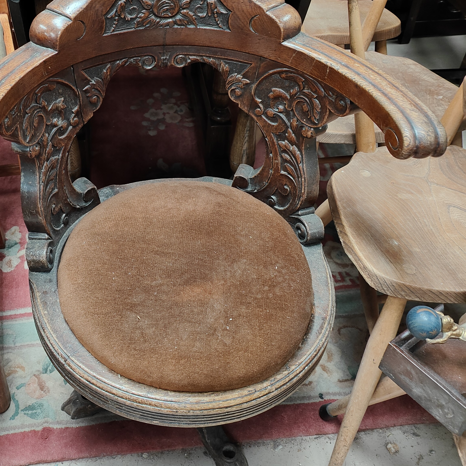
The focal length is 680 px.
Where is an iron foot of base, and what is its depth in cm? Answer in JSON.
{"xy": [225, 456], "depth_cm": 117.9}
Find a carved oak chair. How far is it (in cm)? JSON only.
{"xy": [177, 246], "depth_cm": 97.2}
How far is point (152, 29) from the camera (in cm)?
99.9
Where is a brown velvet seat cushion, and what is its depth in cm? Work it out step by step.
Location: (186, 286)
Edges: (59, 267), (311, 307)
Span in pixels = √((311 - 59)² + (307 - 267)²) = 255 px
Physical span ≈ 35.1 cm
Distance from the camera = focal length · physical span / span in pixels = 680 · 35.1 / 255 = 93.6 cm
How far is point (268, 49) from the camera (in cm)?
97.2
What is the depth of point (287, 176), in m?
1.056
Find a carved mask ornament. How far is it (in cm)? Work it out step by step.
Location: (166, 2)
Edges: (110, 7), (220, 1)
Span in pixels = √((220 - 110)² + (7 - 1)²) = 110 px
Physical span ≈ 15.9 cm
Distance from the camera = focal length · physical span / span in pixels = 680 · 15.9 / 110 = 98.3 cm
